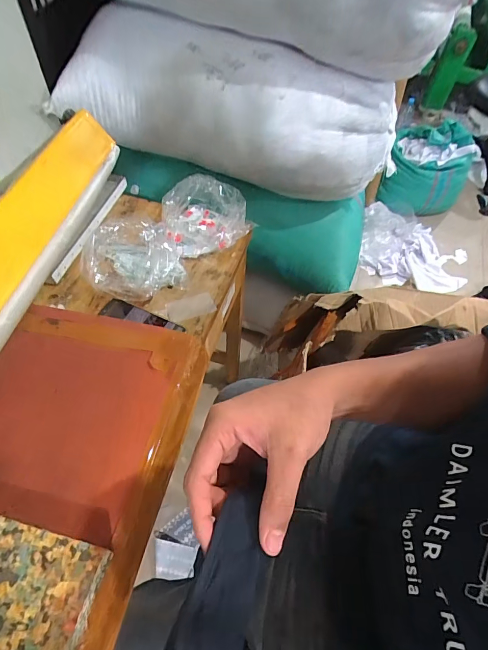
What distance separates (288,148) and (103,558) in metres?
0.891

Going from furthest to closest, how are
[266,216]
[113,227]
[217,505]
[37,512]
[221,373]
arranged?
[221,373] > [266,216] > [113,227] > [37,512] > [217,505]

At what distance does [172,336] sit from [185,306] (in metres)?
0.216

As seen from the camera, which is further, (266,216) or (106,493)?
(266,216)

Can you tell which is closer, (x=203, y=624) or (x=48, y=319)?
(x=203, y=624)

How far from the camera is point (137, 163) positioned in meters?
1.112

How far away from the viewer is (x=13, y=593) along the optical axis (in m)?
0.312

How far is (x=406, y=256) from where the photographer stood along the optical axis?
5.807 ft

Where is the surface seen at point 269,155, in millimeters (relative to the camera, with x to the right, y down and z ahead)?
(62, -415, 926)

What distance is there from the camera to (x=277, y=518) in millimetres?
244

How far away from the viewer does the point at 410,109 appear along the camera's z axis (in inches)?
85.83

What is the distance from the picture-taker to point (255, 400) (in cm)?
28.6

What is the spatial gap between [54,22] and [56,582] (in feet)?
3.999

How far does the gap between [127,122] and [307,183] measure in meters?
0.503

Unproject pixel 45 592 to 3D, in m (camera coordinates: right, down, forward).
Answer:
(-0.174, 0.234, 0.312)

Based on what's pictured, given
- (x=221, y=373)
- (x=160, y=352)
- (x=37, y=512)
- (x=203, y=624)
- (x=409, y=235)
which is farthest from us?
(x=409, y=235)

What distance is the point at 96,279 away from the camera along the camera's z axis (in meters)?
0.718

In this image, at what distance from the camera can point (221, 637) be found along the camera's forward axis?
0.218 metres

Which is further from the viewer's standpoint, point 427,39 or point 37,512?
point 427,39

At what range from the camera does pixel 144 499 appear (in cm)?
40.0

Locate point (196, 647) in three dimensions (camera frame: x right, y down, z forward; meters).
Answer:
(-0.029, 0.196, 0.216)

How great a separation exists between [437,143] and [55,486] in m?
2.039

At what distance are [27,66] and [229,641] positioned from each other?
1.160 meters
